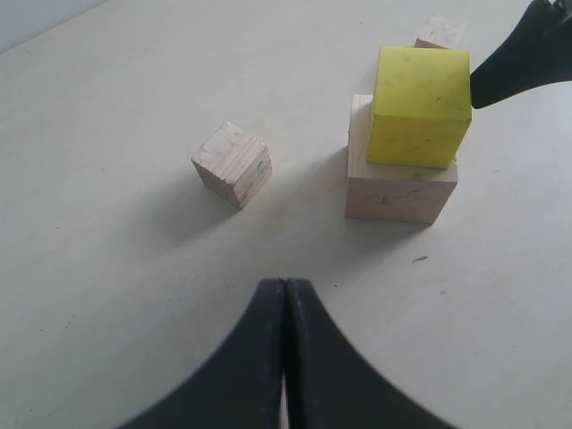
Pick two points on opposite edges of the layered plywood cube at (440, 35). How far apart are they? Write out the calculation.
Real size ≈ 4.0 cm
Endpoints: (422, 29), (461, 42)
Apparent size = √((461 − 422)² + (42 − 29)²) = 41 px
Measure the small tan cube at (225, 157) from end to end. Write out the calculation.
Real size ≈ 6.5 cm
Endpoints: (206, 142), (261, 185)
Apparent size = √((261 − 206)² + (185 − 142)²) = 70 px
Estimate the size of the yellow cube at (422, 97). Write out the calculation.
Real size ≈ 8.1 cm
Endpoints: (417, 166), (426, 49)
Apparent size = √((426 − 417)² + (166 − 49)²) = 117 px
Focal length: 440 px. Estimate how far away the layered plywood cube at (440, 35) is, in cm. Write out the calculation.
Depth = focal length × real size ÷ apparent size = 440 × 4.0 ÷ 41 = 42.9 cm
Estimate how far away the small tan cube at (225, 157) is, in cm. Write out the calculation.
Depth = focal length × real size ÷ apparent size = 440 × 6.5 ÷ 70 = 40.9 cm
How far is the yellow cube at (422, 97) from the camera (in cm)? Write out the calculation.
Depth = focal length × real size ÷ apparent size = 440 × 8.1 ÷ 117 = 30.5 cm
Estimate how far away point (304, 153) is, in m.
0.438
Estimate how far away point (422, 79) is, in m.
0.292
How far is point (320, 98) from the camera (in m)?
0.466
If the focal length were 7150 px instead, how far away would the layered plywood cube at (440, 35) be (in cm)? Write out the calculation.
Depth = focal length × real size ÷ apparent size = 7150 × 4.0 ÷ 41 = 697.6 cm
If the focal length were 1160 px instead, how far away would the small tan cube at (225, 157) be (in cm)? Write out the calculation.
Depth = focal length × real size ÷ apparent size = 1160 × 6.5 ÷ 70 = 107.7 cm
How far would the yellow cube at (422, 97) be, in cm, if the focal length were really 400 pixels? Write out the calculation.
Depth = focal length × real size ÷ apparent size = 400 × 8.1 ÷ 117 = 27.7 cm
